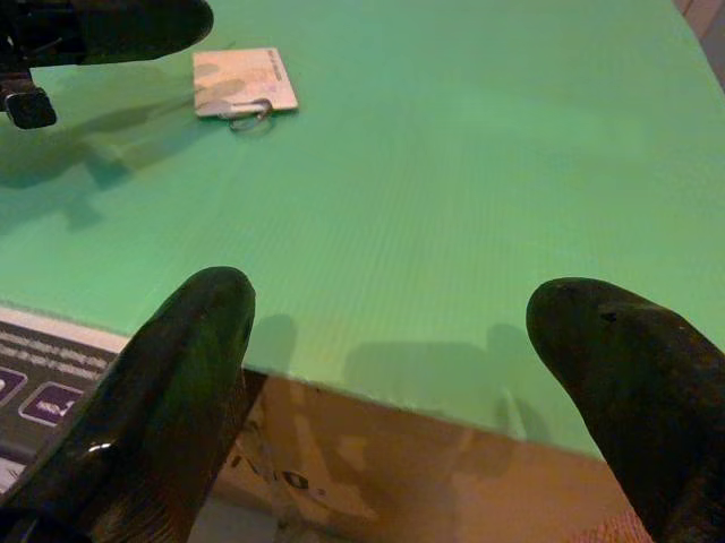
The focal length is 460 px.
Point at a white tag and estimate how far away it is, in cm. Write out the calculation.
Location: (230, 78)
Edge pixels: (195, 86), (288, 79)
Size in the image = sqrt((288 - 195)**2 + (86 - 79)**2) = 93 px
True size ~ 5.5 cm
Depth = focal length * true size / size in the image = 460 * 5.5 / 93 = 27.2 cm
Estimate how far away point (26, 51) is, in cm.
16.3
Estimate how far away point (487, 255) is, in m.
0.194
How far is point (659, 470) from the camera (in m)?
0.066
